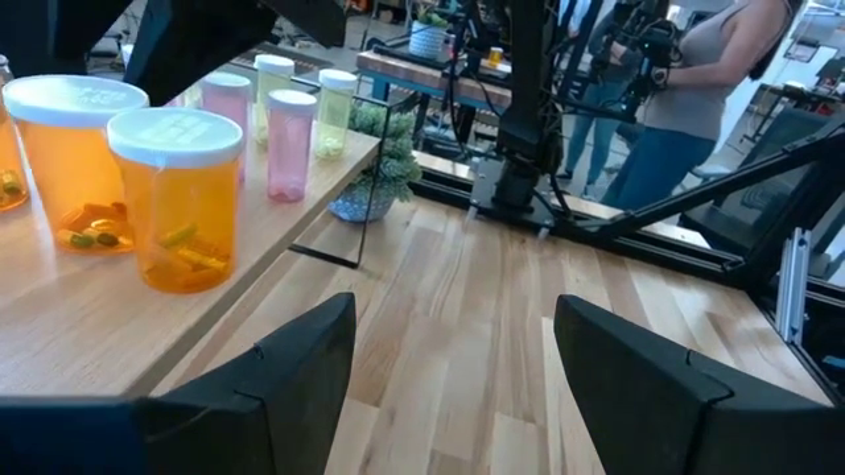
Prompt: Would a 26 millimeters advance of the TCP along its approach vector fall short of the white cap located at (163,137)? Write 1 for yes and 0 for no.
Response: 1

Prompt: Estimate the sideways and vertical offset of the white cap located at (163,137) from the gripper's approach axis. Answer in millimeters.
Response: Left by 104 millimeters; up by 38 millimeters

